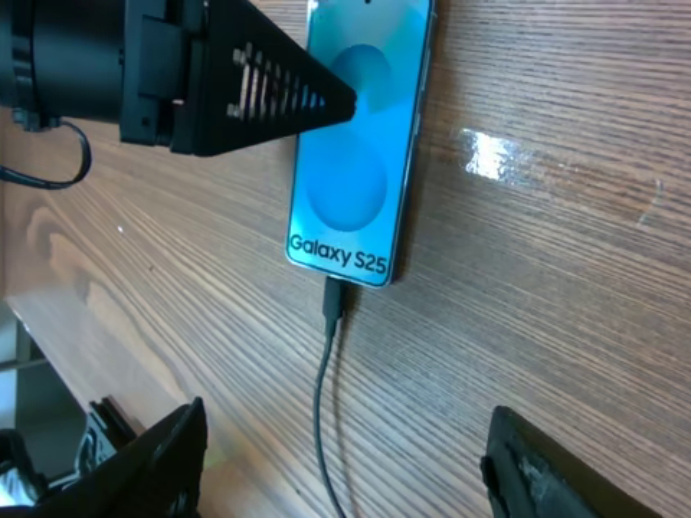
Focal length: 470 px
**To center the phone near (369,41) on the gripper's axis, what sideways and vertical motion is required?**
1.0 cm right, then 7.3 cm up

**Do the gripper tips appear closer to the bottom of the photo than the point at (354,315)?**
yes

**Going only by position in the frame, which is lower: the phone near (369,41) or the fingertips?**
the fingertips

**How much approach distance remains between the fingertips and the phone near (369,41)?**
18.0 cm

